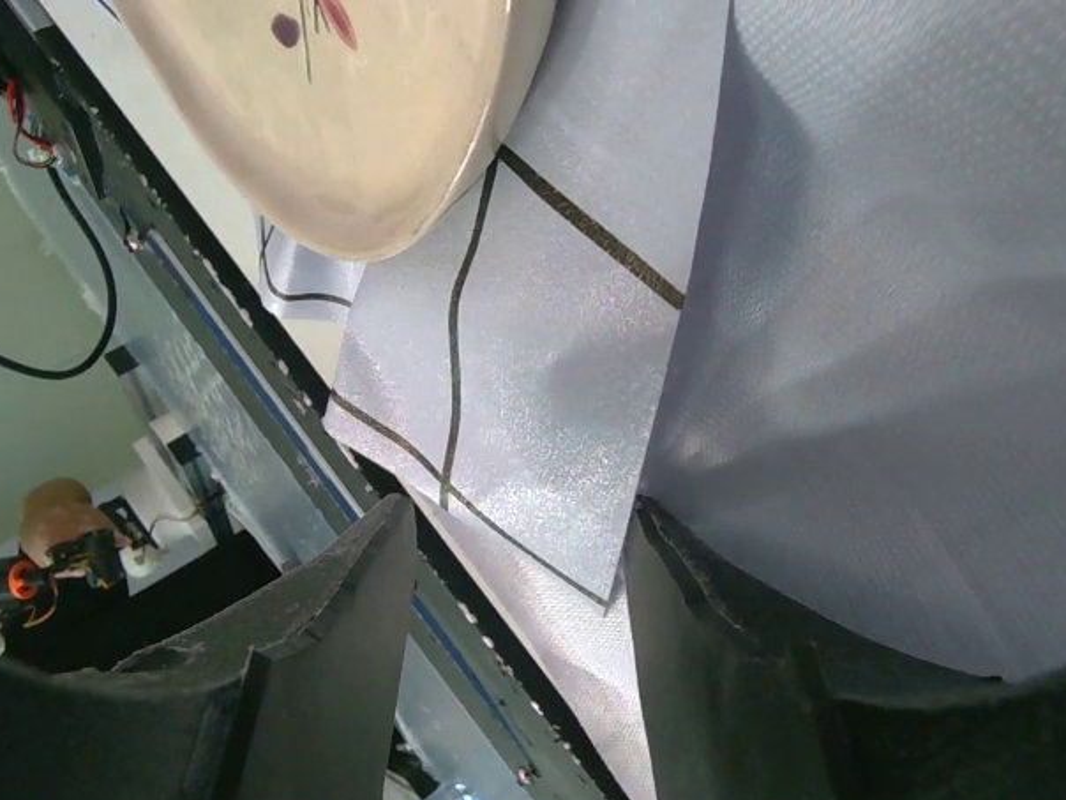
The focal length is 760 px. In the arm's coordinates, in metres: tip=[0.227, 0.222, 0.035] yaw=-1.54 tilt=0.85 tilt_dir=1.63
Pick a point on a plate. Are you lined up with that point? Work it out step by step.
Plate: pixel (348, 98)
Spot straight below the gripper: (550, 487)
Offset right in the image ~ -0.066 m
Offset up in the image ~ 0.052 m
Image right, in the arm's axes = (cos(yaw), sin(yaw)) = (cos(-1.54), sin(-1.54)) = (0.031, -1.000)
Image up, in the arm's axes = (-sin(yaw), cos(yaw)) = (1.000, 0.031)
Move = offset right * image right + offset up * image up = -0.066 * (0.031, -1.000) + 0.052 * (1.000, 0.031) = (0.050, 0.068) m
New position = tip + move = (0.227, 0.222) + (0.050, 0.068) = (0.277, 0.290) m
Length of the move = sqrt(0.050**2 + 0.068**2) = 0.084 m
Lined up (within 0.02 m)? 0.084 >= 0.02, so no
